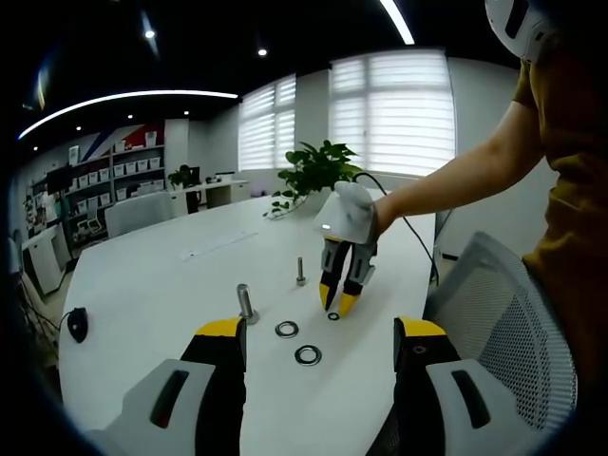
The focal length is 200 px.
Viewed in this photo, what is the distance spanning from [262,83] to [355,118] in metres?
2.40

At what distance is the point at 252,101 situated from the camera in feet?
11.55

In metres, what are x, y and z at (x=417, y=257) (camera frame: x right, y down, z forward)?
(0.292, 0.072, 0.513)

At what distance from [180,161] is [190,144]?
0.58 m

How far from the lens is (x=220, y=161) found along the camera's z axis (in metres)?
4.54

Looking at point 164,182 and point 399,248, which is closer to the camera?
point 399,248

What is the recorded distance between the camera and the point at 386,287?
0.39 m

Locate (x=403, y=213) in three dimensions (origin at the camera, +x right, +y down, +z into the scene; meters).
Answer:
(0.138, -0.030, 0.290)

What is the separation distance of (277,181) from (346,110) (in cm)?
176.4

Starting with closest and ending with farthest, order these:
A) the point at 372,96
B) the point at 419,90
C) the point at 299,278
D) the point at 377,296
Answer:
the point at 377,296
the point at 299,278
the point at 419,90
the point at 372,96

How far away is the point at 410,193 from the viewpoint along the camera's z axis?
27.7 cm

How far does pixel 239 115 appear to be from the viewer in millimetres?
3819

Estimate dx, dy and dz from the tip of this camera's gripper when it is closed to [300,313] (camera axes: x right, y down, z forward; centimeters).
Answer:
(-2.7, 8.0, 20.5)

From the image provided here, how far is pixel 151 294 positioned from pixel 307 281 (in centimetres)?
36.2

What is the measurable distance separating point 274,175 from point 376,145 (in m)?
1.98

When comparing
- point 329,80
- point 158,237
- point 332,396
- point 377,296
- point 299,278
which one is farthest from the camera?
point 329,80

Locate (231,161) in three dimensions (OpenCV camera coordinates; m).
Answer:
(-1.990, -1.685, 4.304)

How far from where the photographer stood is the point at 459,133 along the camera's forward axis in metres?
1.64

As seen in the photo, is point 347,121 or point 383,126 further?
point 347,121

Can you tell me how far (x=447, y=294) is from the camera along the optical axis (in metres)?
0.31

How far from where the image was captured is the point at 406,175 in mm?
2215

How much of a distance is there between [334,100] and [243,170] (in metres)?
2.50

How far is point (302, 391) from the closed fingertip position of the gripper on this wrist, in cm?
14.5

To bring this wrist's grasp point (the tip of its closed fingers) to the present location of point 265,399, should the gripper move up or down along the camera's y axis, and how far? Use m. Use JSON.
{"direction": "down", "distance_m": 0.134}

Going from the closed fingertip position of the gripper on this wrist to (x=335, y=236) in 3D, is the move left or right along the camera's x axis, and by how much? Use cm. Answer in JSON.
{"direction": "right", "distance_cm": 2.2}

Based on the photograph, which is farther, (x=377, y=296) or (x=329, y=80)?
(x=329, y=80)

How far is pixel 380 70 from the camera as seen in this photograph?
1.97 metres
